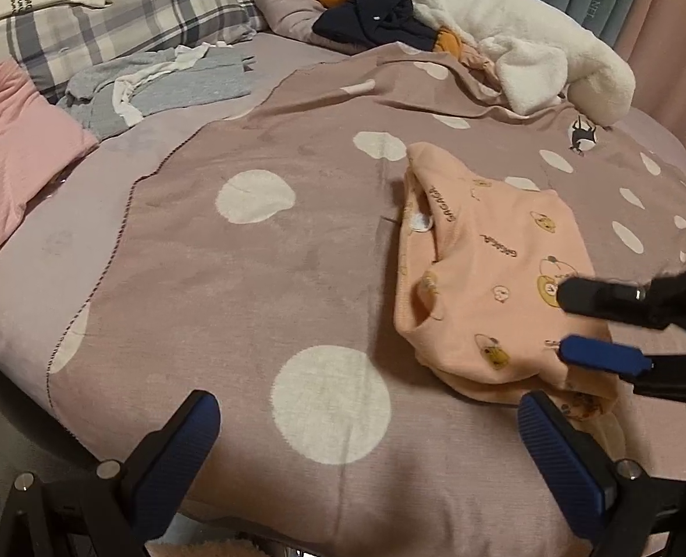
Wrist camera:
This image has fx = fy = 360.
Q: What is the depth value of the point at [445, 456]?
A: approx. 178 millimetres
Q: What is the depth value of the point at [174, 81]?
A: approx. 415 millimetres
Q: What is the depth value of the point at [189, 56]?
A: approx. 459 millimetres
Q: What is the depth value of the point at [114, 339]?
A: approx. 188 millimetres
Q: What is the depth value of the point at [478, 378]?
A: approx. 190 millimetres
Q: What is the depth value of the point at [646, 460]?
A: approx. 174 millimetres
